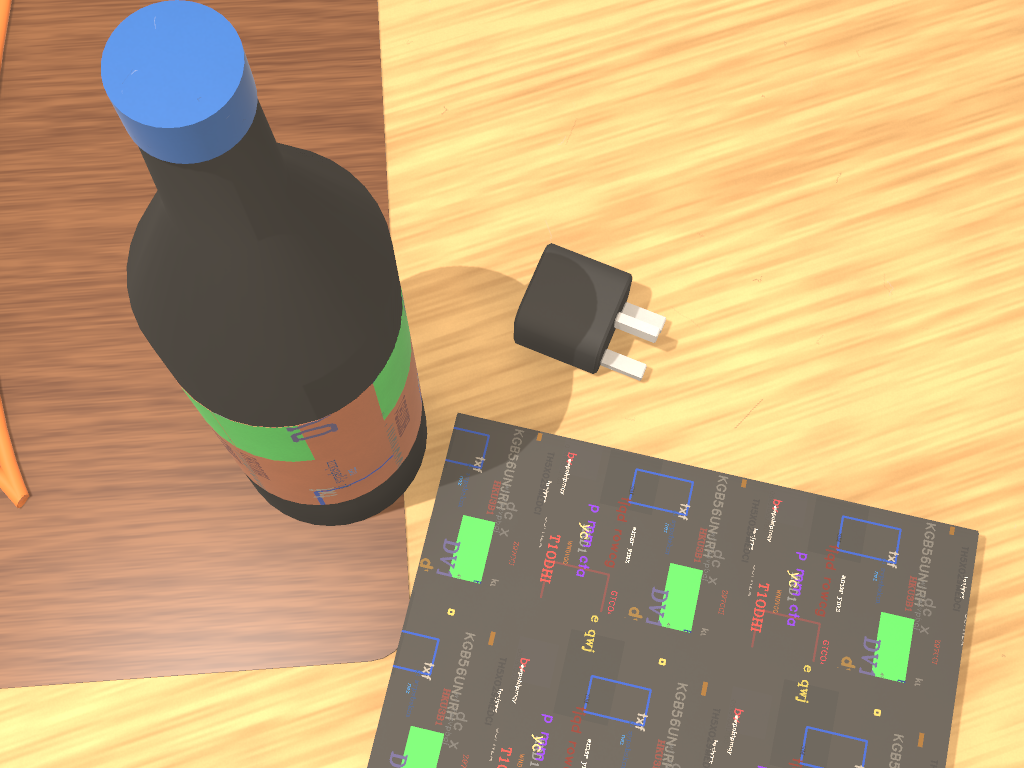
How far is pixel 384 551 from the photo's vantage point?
0.580 m

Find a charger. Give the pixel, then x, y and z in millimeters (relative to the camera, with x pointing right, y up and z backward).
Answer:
(582, 313), at (28, 28, -574)

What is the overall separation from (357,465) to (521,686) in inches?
4.41

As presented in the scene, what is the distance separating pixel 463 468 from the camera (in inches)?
22.61

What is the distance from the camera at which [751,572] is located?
56.3 cm

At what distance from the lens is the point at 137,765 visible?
1.830 ft

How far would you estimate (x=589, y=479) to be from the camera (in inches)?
22.57

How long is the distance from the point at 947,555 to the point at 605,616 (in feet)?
0.442

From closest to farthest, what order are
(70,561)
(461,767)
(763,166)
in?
(461,767) → (70,561) → (763,166)

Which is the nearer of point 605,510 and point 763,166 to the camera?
point 605,510

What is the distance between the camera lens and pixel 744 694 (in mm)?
550

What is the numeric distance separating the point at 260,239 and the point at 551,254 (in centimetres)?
23.2

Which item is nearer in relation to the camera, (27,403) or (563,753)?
(563,753)

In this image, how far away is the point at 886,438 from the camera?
596mm

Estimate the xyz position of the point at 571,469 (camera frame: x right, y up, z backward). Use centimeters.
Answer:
(2.3, -3.4, -57.4)

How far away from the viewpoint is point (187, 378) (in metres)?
0.410

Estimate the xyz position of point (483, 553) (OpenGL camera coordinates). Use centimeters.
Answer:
(-1.1, -6.5, -56.5)
